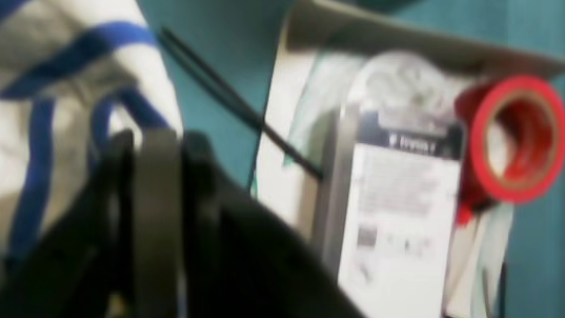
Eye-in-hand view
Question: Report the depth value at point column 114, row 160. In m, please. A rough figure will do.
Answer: 0.10 meters

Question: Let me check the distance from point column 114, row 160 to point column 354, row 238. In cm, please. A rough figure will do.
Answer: 12 centimeters

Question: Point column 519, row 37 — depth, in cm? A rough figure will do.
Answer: 26 centimeters

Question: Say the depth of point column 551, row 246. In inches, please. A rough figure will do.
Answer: 11 inches

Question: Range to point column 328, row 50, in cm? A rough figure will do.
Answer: 21 centimeters

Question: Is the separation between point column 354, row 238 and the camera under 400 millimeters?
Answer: yes

